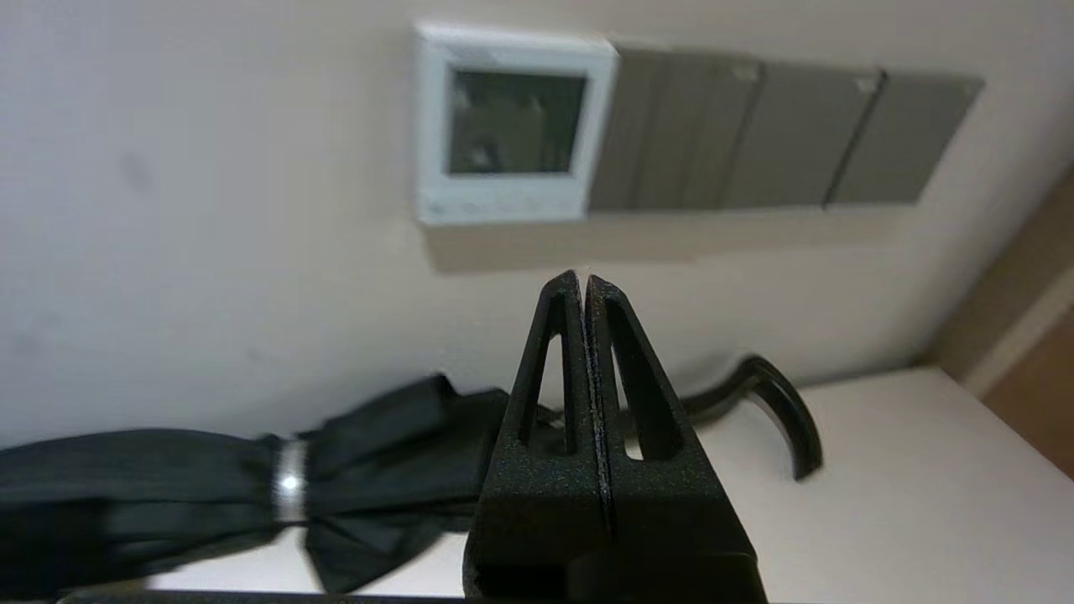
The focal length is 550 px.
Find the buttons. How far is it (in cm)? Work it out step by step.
Position in the image: (503, 205)
Opposite edges: (421, 209), (583, 205)
Apparent size = sqrt((583 - 421)^2 + (209 - 205)^2) = 162 px
Real size ≈ 8.2 cm
Distance from the camera = focal length * real size / apparent size = 550 * 8.2 / 162 = 27.8 cm
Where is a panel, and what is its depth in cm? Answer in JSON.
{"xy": [512, 121], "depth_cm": 24.4}
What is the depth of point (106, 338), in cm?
26.4
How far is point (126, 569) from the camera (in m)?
0.267
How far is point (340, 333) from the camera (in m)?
0.307
